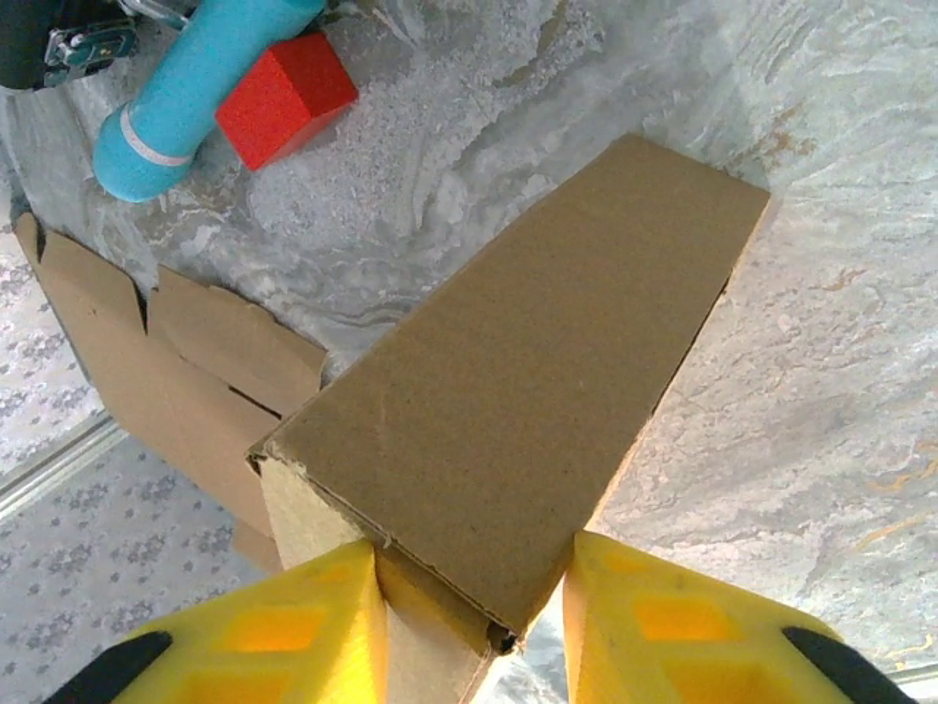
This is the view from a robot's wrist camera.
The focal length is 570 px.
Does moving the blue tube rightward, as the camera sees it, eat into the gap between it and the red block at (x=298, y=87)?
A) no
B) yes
B)
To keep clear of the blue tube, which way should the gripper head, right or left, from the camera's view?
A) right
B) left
A)
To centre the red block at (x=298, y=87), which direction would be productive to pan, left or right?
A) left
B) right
A)
